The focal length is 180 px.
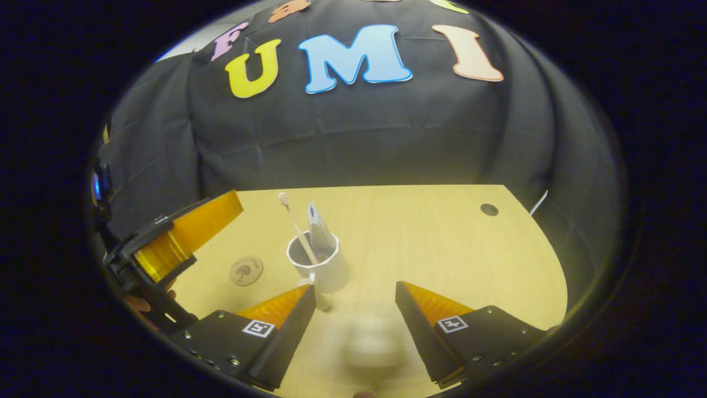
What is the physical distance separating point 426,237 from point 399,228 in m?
0.069

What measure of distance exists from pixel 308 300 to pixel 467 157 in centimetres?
60.4

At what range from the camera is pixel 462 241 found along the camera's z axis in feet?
1.057

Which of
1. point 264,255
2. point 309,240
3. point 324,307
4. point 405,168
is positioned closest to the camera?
point 324,307

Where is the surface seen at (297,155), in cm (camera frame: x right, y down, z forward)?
(-22.5, -21.6, 65.1)

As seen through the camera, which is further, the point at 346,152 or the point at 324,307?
the point at 346,152

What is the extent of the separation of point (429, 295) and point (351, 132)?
56.8 centimetres

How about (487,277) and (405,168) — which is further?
(405,168)

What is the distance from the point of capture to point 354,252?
0.351 metres

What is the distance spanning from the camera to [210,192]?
0.827 meters

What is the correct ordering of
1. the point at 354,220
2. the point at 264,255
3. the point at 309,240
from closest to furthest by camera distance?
the point at 309,240 → the point at 264,255 → the point at 354,220

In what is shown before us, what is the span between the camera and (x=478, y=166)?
48.4 centimetres

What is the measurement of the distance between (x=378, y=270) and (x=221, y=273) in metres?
0.363

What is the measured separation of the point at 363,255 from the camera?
34.2cm

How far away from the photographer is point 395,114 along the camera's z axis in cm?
48.0

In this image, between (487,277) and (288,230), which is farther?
(288,230)

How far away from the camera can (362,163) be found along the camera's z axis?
604 mm

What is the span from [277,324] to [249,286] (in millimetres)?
291

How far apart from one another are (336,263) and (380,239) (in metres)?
0.158

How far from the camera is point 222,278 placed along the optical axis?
0.290 metres

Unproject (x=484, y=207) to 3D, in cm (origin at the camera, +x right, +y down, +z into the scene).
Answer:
(36.3, 1.3, 40.1)

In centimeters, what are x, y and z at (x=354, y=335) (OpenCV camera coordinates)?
(-0.1, 22.0, 19.3)

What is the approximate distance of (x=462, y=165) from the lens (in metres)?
0.502
